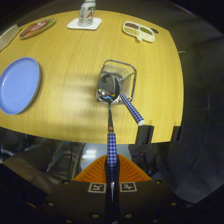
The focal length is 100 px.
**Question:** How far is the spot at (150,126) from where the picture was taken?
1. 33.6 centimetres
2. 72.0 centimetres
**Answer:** 1

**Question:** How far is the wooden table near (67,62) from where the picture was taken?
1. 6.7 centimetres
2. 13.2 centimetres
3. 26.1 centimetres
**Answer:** 3

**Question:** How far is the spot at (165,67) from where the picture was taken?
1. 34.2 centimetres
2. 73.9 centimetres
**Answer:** 1

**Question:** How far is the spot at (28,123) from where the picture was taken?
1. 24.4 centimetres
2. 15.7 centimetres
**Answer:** 1

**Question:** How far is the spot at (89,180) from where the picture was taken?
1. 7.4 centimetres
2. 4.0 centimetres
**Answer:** 1

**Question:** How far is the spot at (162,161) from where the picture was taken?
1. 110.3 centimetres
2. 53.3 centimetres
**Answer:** 2

